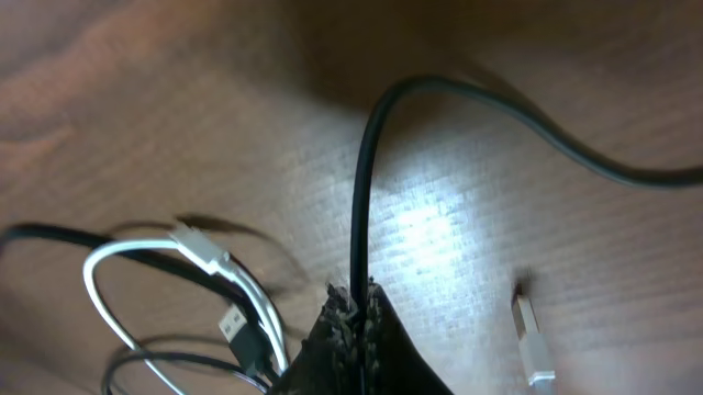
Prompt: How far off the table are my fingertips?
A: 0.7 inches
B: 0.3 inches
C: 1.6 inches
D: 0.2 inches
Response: C: 1.6 inches

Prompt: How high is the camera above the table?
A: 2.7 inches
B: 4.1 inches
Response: B: 4.1 inches

